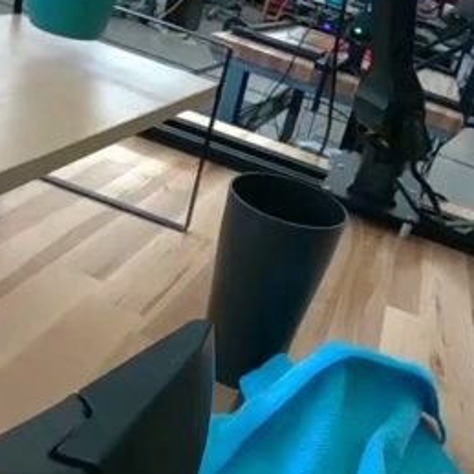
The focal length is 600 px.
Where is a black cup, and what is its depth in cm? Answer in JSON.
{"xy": [260, 216], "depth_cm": 35.1}
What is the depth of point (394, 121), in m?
0.728
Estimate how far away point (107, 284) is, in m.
0.470
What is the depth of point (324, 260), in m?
0.380
